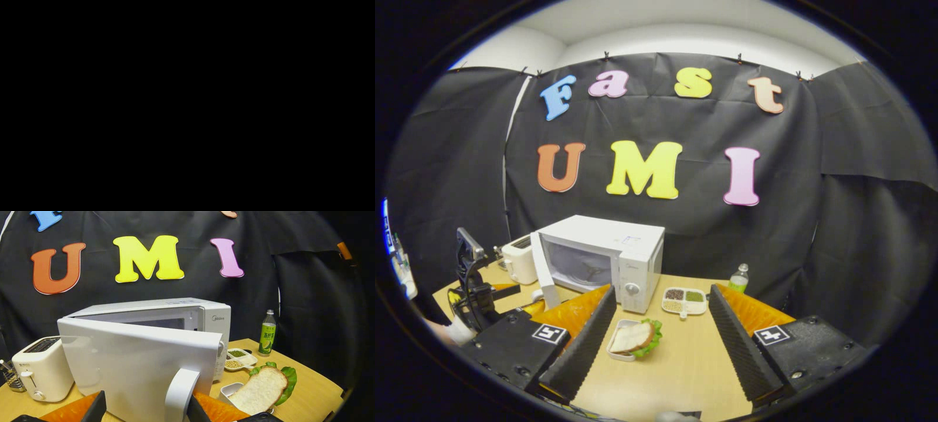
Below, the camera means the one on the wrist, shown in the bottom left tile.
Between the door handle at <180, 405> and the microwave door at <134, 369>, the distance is 7.7 centimeters.
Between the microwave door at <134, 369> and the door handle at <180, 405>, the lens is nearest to the door handle.
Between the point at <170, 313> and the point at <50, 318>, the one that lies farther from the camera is the point at <50, 318>.
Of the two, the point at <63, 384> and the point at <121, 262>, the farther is the point at <121, 262>.
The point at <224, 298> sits 83.8 centimeters from the camera.
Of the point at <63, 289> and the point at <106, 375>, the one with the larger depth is the point at <63, 289>.
